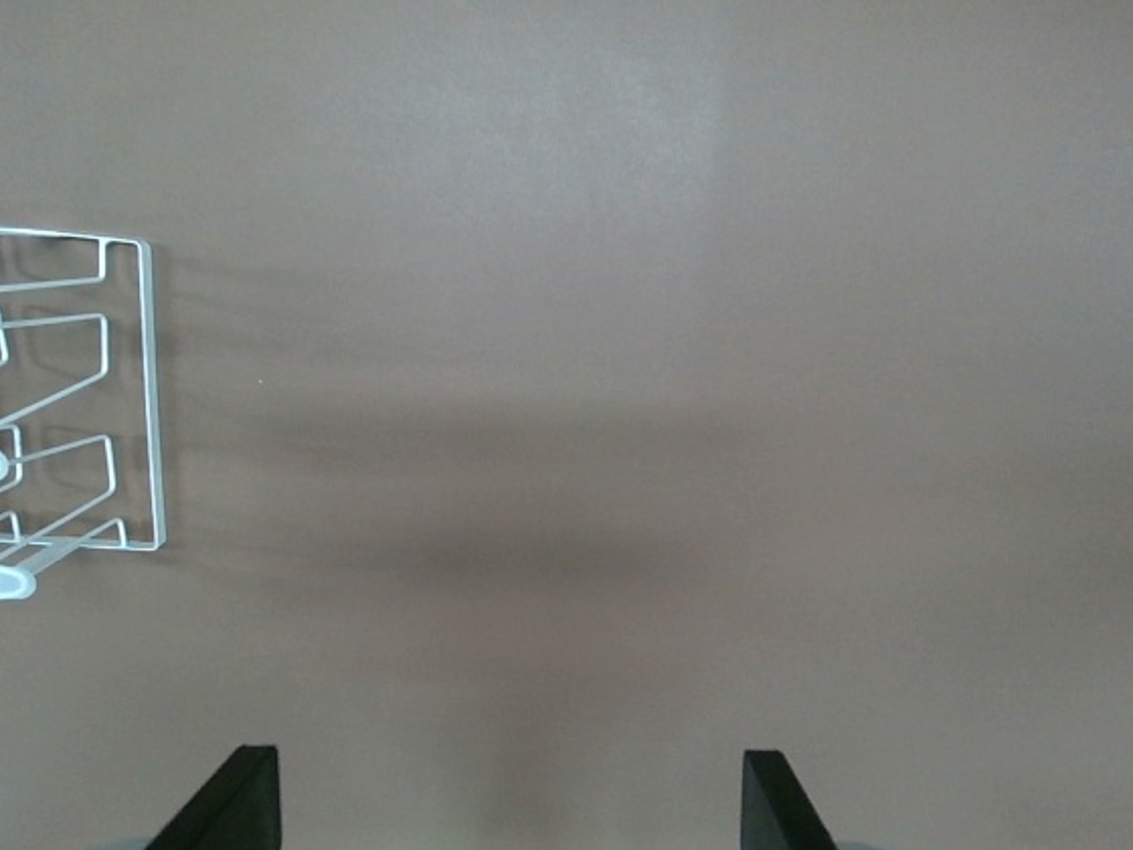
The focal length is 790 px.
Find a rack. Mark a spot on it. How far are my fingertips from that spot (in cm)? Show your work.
Where the fingertips would meet: pixel (515, 760), depth ≈ 16.4 cm
Rack: pixel (43, 312), depth ≈ 54.4 cm
Forward = object depth − fingertip depth = 54.4 − 16.4 = 38.0 cm
Right of the fingertips ≈ -35.5 cm
Down from the fingertips ≈ -16.8 cm
Straight-line distance = √(forward² + right² + down²) = √(38.0² + (-35.5)² + (-16.8)²) = 54.6 cm
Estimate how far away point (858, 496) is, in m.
0.602
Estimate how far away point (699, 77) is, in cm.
51.4
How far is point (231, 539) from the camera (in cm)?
59.9
